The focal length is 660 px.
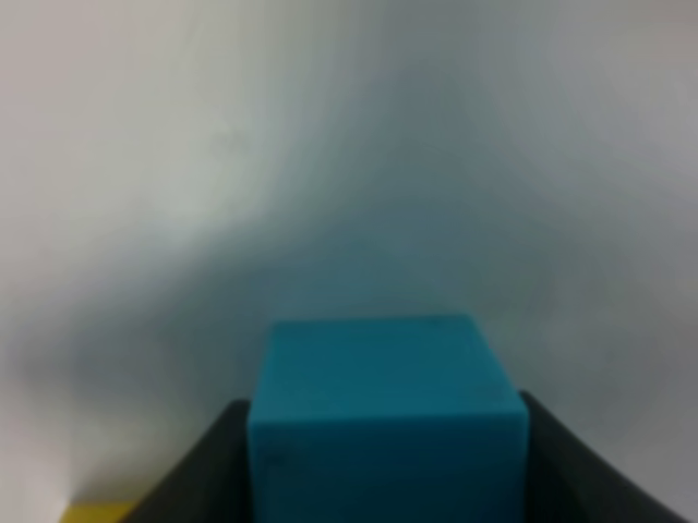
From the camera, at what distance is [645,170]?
0.125m

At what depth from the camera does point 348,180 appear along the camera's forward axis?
12.3cm

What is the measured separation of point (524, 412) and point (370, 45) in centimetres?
6.7

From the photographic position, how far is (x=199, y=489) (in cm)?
8.7

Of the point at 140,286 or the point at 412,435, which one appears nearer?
the point at 412,435

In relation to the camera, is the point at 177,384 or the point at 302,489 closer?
the point at 302,489

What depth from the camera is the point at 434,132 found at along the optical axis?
12.1cm

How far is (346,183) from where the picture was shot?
0.123 metres

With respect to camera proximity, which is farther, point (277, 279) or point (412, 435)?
point (277, 279)

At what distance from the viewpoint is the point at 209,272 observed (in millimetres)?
126

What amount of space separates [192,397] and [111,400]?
16 mm

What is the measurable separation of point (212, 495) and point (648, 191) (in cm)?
9.4

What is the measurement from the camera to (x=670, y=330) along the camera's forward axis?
133 mm

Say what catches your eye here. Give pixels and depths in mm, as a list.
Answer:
- teal block [384, 421]: 97 mm

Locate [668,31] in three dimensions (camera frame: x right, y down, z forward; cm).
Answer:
(5.6, -4.1, 11.9)

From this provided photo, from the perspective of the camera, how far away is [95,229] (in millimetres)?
123

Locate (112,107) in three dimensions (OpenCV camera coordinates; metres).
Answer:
(-0.042, -0.027, 0.118)
